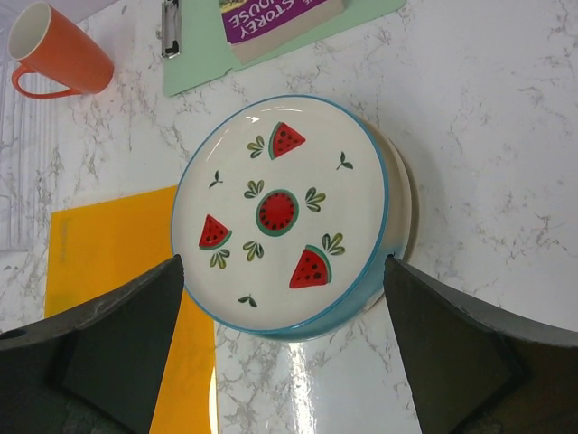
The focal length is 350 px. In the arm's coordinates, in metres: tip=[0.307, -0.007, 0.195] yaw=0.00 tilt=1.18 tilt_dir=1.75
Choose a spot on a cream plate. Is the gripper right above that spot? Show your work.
Cream plate: pixel (280, 212)
Where the gripper would land: (347, 286)
Error right in the image ≈ -0.060 m
Error up in the image ≈ 0.067 m
Image right, in the arm's axes = (cos(yaw), sin(yaw)) = (cos(0.00), sin(0.00)) = (1.000, 0.000)
Image up, in the arm's axes = (-sin(yaw), cos(yaw)) = (0.000, 1.000)
Move = error right * image right + error up * image up = -0.060 * (1.000, 0.000) + 0.067 * (0.000, 1.000) = (-0.060, 0.067) m
Goal = tip + move = (0.307, -0.007) + (-0.060, 0.067) = (0.247, 0.060) m
Length of the move = sqrt((-0.060)^2 + 0.067^2) = 0.090 m
Lined up (within 0.02 m)? 0.090 >= 0.02, so no
